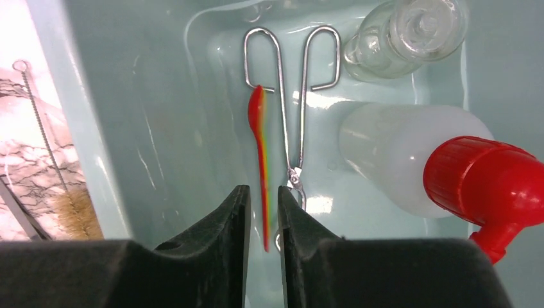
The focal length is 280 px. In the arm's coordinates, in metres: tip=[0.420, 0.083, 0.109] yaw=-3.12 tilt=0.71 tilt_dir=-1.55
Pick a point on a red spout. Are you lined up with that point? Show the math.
Red spout: pixel (482, 174)
Going straight down, the gripper lands at: (268, 161)
Gap right in the picture ≈ 0.079 m
Gap up in the picture ≈ 0.019 m (as if seen from straight overhead; perspective puts the point's pixel below the landing spot)
Picture right, in the arm's axes = (cos(yaw), sin(yaw)) = (cos(-3.12), sin(-3.12)) = (-1.000, -0.022)
Picture up, in the arm's axes = (-sin(yaw), cos(yaw)) = (0.022, -1.000)
Move = gap right * picture right + gap up * picture up = 0.079 * (-1.000, -0.022) + 0.019 * (0.022, -1.000) = (-0.079, -0.021) m
Target = tip + move = (0.420, 0.083) + (-0.079, -0.021) = (0.341, 0.062) m
Distance to move = sqrt((-0.079)^2 + (-0.021)^2) = 0.082 m
Lined up (within 0.02 m)? 0.082 >= 0.02, so no
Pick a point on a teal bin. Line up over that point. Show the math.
Teal bin: pixel (144, 56)
Going straight down, the gripper lands at: (268, 161)
Gap right in the picture ≈ -0.051 m
Gap up in the picture ≈ 0.067 m
Picture right, in the arm's axes = (cos(yaw), sin(yaw)) = (cos(-3.12), sin(-3.12)) = (-1.000, -0.022)
Picture up, in the arm's axes = (-sin(yaw), cos(yaw)) = (0.022, -1.000)
Move = gap right * picture right + gap up * picture up = -0.051 * (-1.000, -0.022) + 0.067 * (0.022, -1.000) = (0.052, -0.066) m
Target = tip + move = (0.420, 0.083) + (0.052, -0.066) = (0.472, 0.017) m
Distance to move = sqrt(0.052^2 + (-0.066)^2) = 0.084 m
Lined up already (within 0.02 m)? 0.084 >= 0.02, so no
